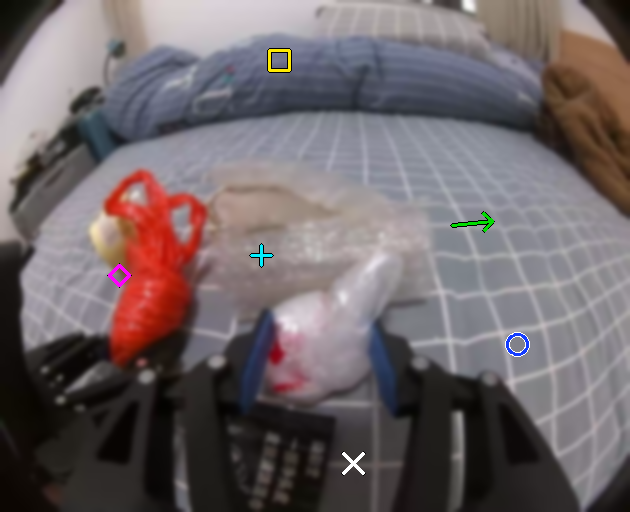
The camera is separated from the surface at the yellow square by 46.2 cm.
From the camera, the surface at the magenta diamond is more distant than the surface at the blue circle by 7.3 cm.
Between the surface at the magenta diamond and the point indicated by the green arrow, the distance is 41.0 cm.
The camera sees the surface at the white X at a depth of 9.1 cm.
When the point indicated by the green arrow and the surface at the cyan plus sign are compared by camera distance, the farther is the point indicated by the green arrow.
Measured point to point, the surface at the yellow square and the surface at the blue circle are 70.2 cm apart.
